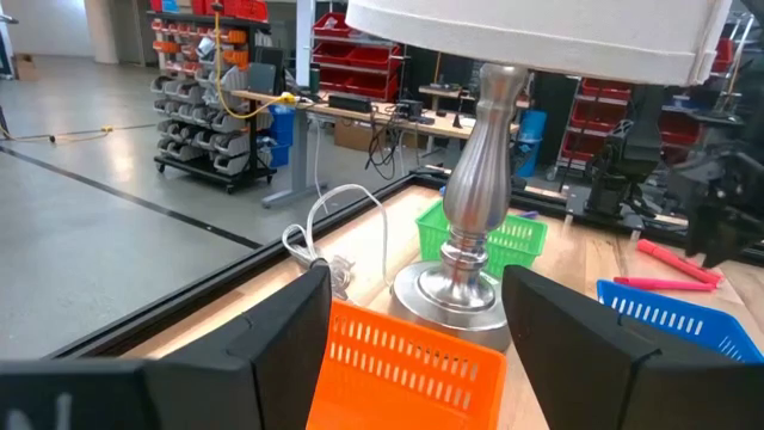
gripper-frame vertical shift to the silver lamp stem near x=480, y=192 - Down: 4 cm
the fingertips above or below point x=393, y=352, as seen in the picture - Above
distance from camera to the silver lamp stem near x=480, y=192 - 33 cm
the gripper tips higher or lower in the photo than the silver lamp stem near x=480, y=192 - Lower
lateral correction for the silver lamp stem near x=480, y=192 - Right
